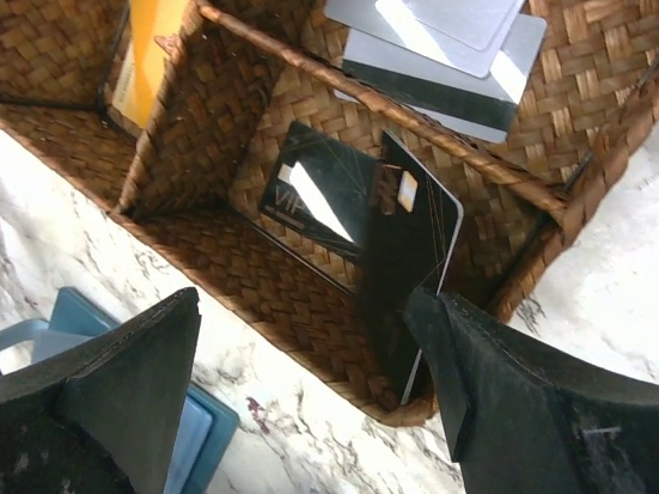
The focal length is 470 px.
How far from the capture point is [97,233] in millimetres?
317

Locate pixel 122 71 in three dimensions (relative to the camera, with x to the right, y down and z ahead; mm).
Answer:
(-123, -105, 275)

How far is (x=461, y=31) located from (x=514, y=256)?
0.104 metres

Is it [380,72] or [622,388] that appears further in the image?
[380,72]

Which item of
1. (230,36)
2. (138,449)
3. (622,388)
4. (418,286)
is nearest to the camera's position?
(622,388)

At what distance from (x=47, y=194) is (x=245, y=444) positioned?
8.71 inches

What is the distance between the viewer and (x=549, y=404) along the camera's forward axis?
68mm

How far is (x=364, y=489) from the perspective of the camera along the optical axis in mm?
272

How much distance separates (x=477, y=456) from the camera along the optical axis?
104mm

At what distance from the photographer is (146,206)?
0.677 ft

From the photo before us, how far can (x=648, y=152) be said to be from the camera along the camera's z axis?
190mm

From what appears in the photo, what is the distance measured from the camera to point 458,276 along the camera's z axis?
0.227m

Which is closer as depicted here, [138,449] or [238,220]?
[138,449]

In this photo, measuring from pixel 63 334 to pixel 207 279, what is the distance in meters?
0.177

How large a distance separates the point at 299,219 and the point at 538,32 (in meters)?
0.142

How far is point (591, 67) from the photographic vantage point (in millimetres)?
190

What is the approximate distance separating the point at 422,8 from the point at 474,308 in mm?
153

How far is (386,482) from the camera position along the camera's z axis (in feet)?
0.873

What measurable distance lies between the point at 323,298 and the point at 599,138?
0.139 meters

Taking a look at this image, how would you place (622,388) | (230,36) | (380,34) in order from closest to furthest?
(622,388), (230,36), (380,34)

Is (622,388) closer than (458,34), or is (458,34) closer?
(622,388)

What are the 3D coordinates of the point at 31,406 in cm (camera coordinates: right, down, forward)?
(-4.3, 2.3, 6.8)

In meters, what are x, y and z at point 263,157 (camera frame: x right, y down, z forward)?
(-0.036, -0.049, 0.256)
